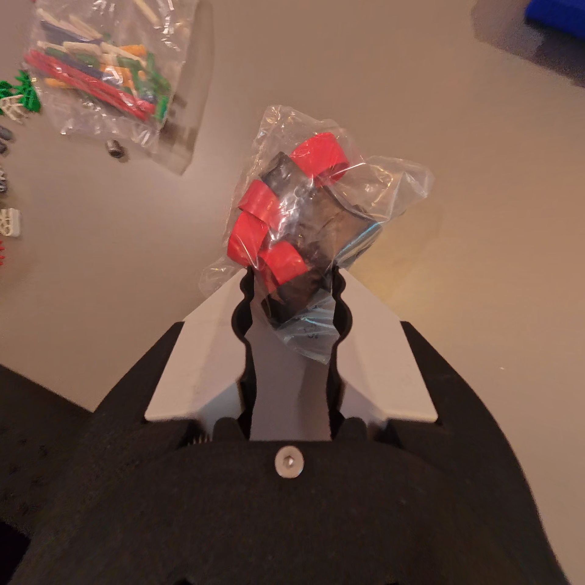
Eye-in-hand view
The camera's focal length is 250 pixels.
- Which is the more faraway one, the spot at pixel (474, 320) or the wheel bag at (303, 215)?
- the spot at pixel (474, 320)
- is the spot at pixel (477, 335) more distant from the lens than the spot at pixel (415, 332)
(Y/N)
- Y
- Tell me the distance between the camera and the spot at pixel (289, 170).
- approx. 13.2 centimetres
- How far from the wheel bag at (303, 215) is the spot at pixel (474, 320)?
- approx. 12.9 centimetres
